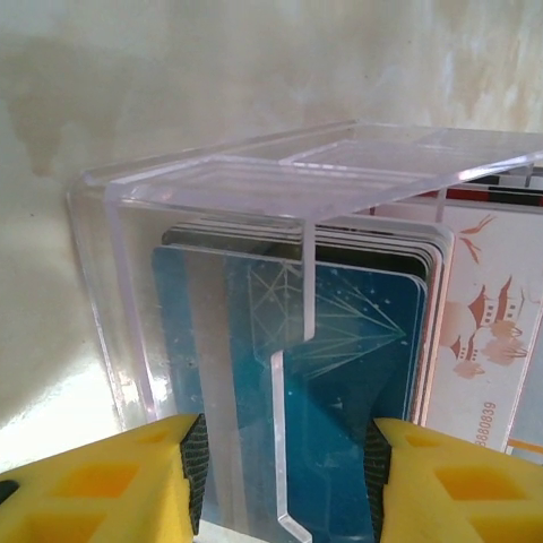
Question: State the gripper-frame displacement from the fingertips to the blue card at x=360, y=372.
Answer: 0.014 m right, 0.017 m up and 0.001 m forward.

Question: which direction should the robot hand go, and how much, to face the pinkish-white card at x=493, y=329 straight on
Answer: 0.048 m right and 0.015 m up.

Question: how much further does the gripper need to advance to be level with the pinkish-white card at x=493, y=329
Answer: About 0.019 m.

